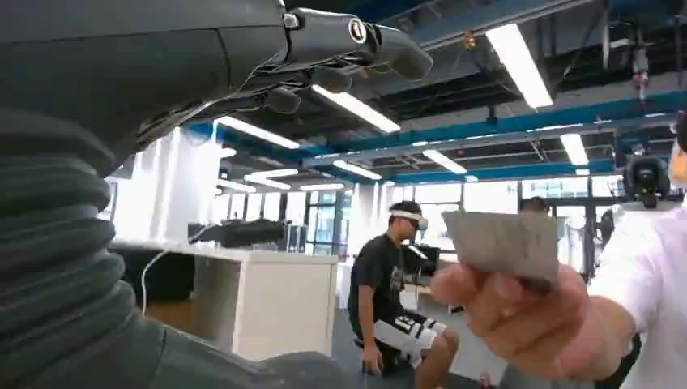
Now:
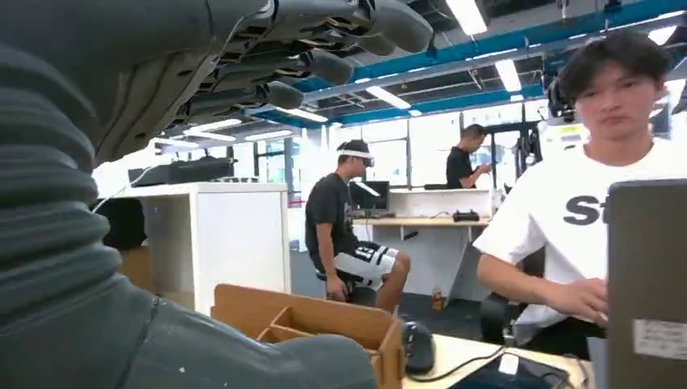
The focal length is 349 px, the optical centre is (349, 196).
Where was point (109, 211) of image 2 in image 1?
[165, 261]
